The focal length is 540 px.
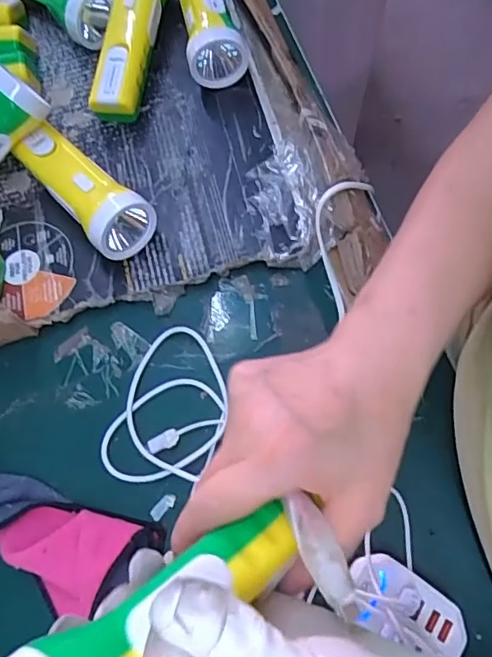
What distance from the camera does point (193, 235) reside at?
0.448m

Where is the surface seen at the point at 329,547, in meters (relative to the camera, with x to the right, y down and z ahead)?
(0.038, 0.099, 0.251)

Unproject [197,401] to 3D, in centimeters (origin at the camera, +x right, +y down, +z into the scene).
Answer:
(-3.6, 5.5, 41.1)

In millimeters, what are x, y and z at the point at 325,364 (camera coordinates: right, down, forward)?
(40, 18, 275)

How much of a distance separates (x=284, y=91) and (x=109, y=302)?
0.810ft

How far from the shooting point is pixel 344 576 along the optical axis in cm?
24.4

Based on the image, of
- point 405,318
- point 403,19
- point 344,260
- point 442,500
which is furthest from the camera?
point 403,19

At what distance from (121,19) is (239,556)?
47.2cm

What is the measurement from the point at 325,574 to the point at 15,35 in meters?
0.521

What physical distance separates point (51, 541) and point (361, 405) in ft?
0.792

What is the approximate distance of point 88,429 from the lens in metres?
0.417

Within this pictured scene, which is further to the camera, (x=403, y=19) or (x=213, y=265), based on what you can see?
(x=403, y=19)

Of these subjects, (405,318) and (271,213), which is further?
(271,213)

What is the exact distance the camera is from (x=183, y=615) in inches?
7.13

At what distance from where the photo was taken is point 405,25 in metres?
1.360

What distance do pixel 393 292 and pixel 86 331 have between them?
0.257 m

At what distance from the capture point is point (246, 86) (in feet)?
1.616

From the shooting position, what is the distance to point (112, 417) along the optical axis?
41.7cm

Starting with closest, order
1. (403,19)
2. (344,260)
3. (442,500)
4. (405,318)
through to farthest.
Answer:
(405,318) < (442,500) < (344,260) < (403,19)

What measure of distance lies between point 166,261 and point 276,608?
0.275 metres

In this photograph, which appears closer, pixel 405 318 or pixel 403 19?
pixel 405 318

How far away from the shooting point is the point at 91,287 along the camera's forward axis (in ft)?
1.451

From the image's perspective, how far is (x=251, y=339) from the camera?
428mm
